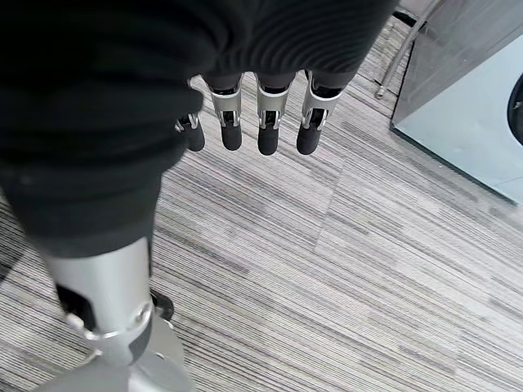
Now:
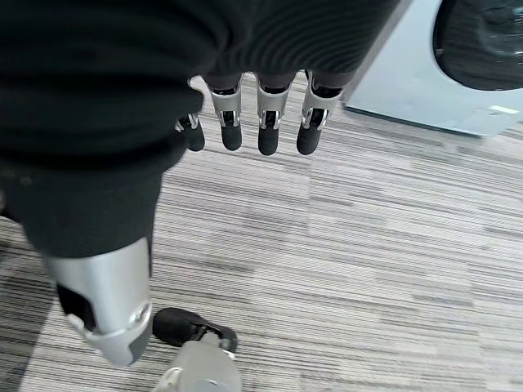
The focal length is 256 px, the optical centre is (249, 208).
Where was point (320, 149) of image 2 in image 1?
[353, 164]
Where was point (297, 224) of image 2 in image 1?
[306, 237]
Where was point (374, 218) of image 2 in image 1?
[386, 255]
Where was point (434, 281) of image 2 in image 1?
[424, 338]
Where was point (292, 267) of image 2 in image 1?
[288, 280]
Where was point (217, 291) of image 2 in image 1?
[205, 281]
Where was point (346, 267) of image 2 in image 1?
[343, 297]
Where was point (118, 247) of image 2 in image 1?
on the gripper
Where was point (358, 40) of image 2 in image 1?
on the gripper
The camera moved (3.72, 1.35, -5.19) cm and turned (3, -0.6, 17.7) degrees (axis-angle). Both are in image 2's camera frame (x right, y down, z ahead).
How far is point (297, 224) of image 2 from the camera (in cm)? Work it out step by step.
In image 1: (306, 237)
Lens distortion: small
Corrected for the turn = (306, 237) rotated by (-3, 0.6, -17.7) degrees = (317, 231)
Parallax in x = 317 − 297 = 20 px
Pixels from centre = 317 − 249 = 68 px
Depth = (focal length × move right − pixels from centre × move ahead) / parallax = (256 × 3.72 − 68 × (-5.19)) / 20 = (952.32 − (-352.92)) / 20 = 1305.24 / 20 = 65.3 cm
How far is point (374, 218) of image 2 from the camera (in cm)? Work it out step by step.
In image 1: (386, 255)
Lens distortion: small
Corrected for the turn = (386, 255) rotated by (-3, 0.6, -17.7) degrees = (400, 224)
Parallax in x = 400 − 374 = 26 px
Pixels from centre = 400 − 249 = 151 px
Depth = (focal length × move right − pixels from centre × move ahead) / parallax = (256 × 3.72 − 151 × (-5.19)) / 26 = (952.32 − (-783.69)) / 26 = 1736.01 / 26 = 66.8 cm
